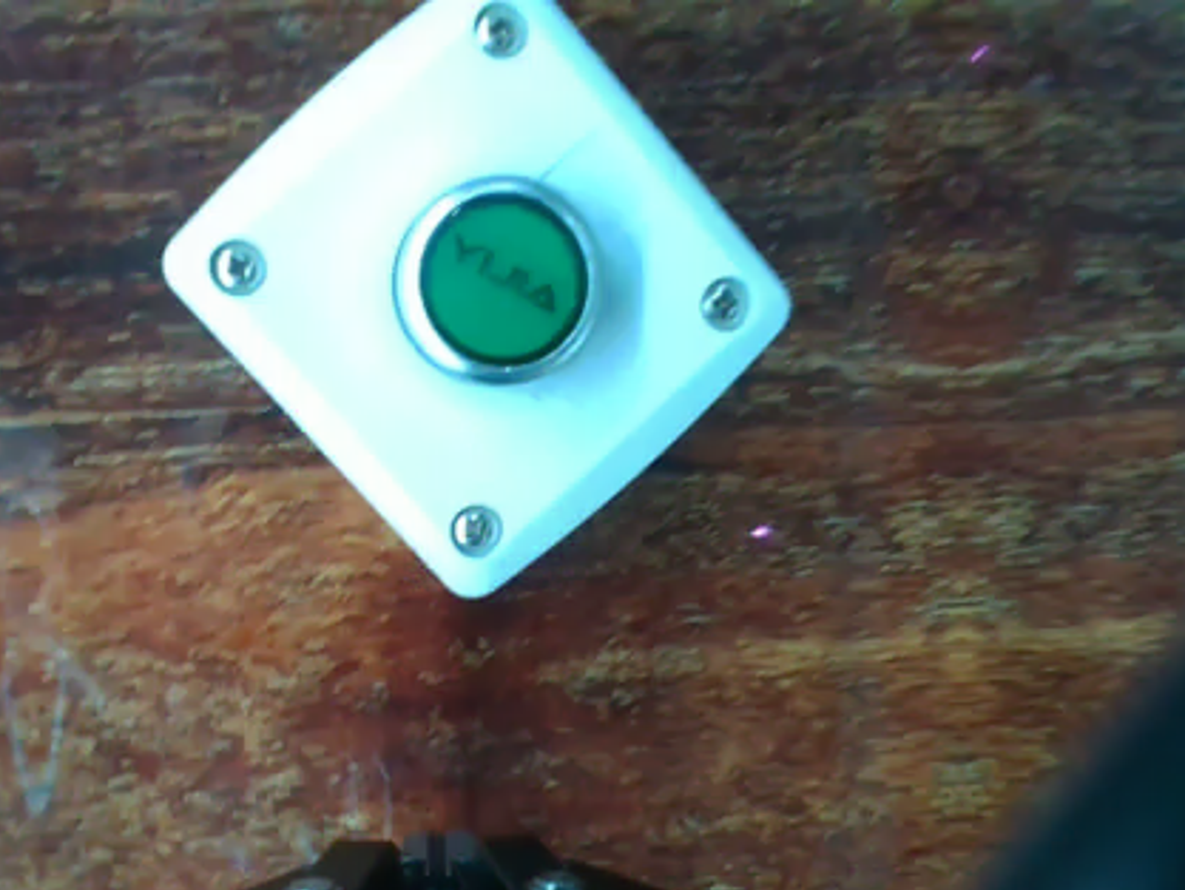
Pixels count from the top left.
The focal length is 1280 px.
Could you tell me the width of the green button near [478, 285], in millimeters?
approx. 24mm
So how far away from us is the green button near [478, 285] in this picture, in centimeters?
approx. 18cm
